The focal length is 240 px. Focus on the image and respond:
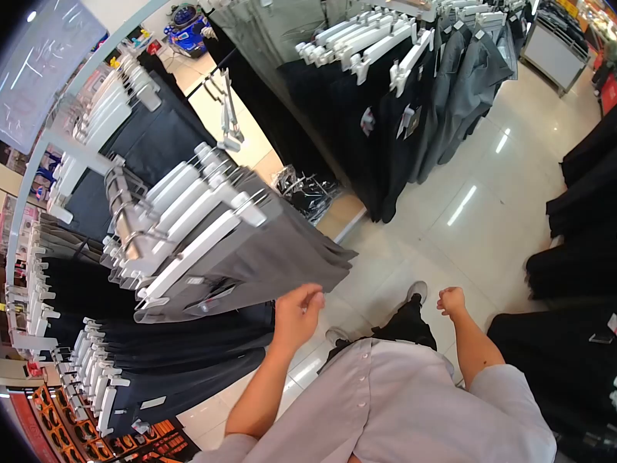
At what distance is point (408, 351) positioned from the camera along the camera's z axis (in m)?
0.391

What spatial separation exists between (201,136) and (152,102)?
164 mm

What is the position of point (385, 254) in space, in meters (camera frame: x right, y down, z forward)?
(0.453, 0.138, 1.340)

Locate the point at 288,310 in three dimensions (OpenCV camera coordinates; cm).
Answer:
(-3.0, 11.8, 34.3)

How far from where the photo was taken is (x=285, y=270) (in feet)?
1.891

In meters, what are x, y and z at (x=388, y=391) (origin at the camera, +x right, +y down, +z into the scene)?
(0.114, 0.237, 0.277)

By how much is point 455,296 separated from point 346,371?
340 millimetres

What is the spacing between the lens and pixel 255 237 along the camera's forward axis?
1.217 ft

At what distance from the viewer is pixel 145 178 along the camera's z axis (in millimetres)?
389

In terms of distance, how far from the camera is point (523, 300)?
39.66 inches

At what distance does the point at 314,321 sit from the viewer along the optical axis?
1.159 ft

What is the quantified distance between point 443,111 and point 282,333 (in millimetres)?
899

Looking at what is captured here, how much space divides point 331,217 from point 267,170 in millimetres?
528

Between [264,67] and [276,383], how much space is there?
2.210ft

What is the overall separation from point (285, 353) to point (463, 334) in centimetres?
37.8

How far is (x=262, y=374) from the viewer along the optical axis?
12.87 inches

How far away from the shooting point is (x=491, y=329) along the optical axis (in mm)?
1048

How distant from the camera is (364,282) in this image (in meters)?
1.321
